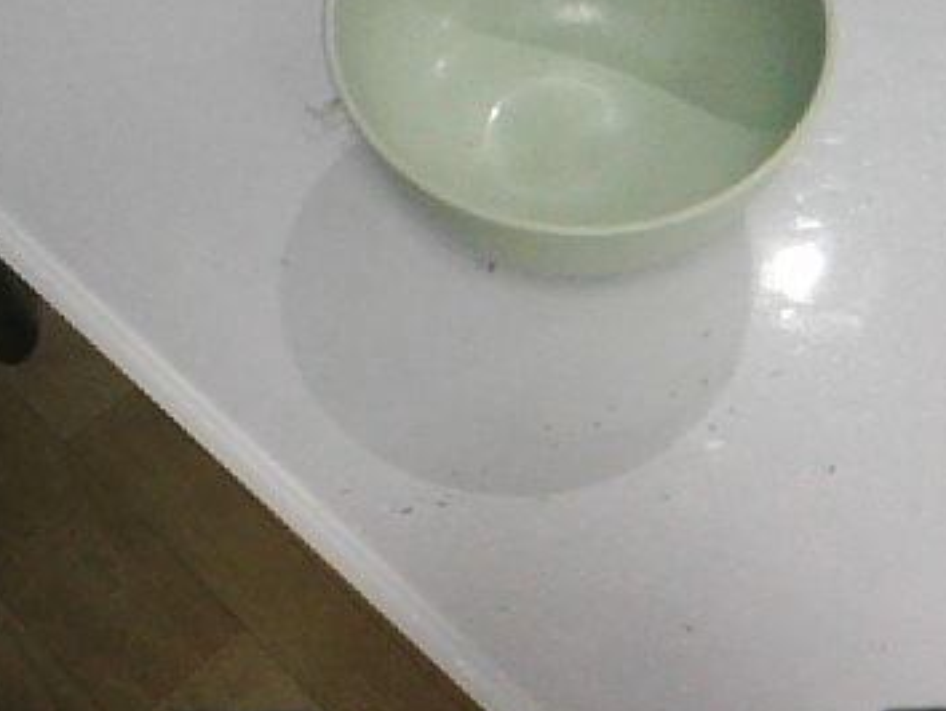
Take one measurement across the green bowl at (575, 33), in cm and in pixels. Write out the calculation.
Physical size: about 12.8 cm
Opposite edges: (330, 58), (824, 58)
Size in the image = 824 - 330 = 494 px
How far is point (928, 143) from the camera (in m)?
0.406
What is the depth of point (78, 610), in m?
1.122
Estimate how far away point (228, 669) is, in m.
1.106
